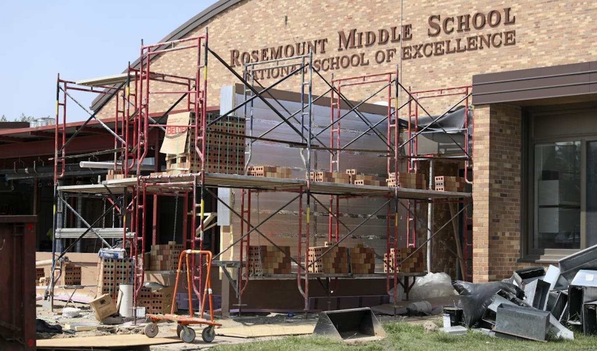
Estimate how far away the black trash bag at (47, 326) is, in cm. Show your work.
Edges: (36, 326), (62, 327)
Real span ~ 37.9 cm
Span in pixels = sqrt((62 - 36)**2 + (327 - 326)**2) = 26 px
Focal length ~ 910 px
Depth = focal length * real span / span in pixels = 910 * 37.9 / 26 = 1326.5 cm
